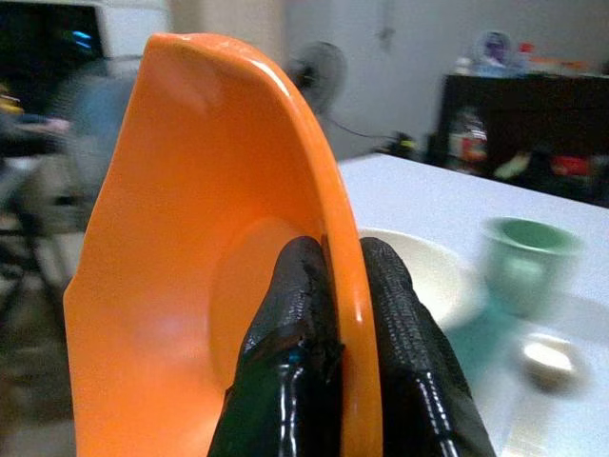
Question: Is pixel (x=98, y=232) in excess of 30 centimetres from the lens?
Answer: no

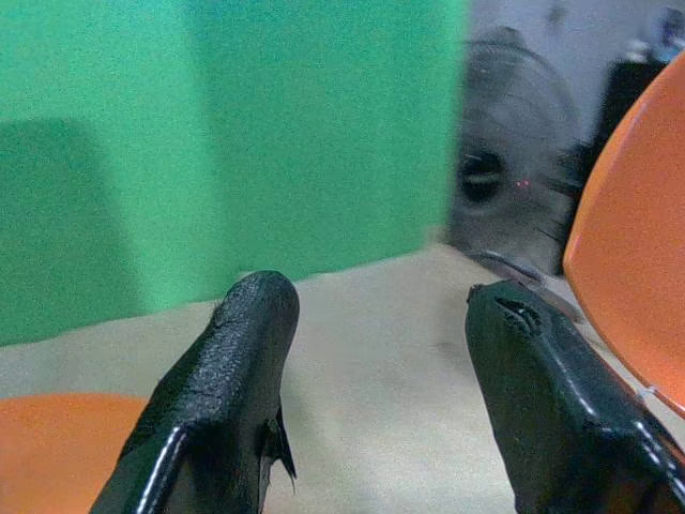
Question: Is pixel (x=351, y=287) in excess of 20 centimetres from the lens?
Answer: yes

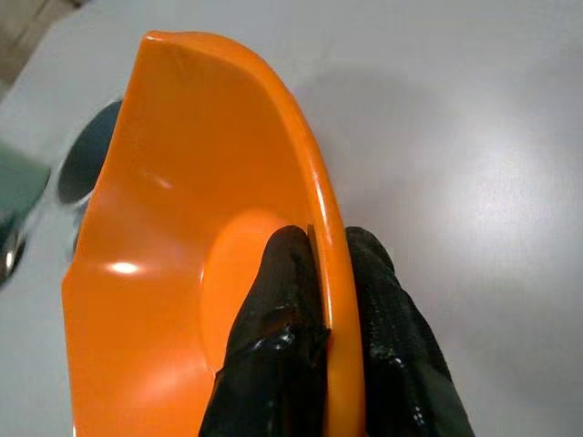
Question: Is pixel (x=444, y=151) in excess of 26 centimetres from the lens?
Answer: no

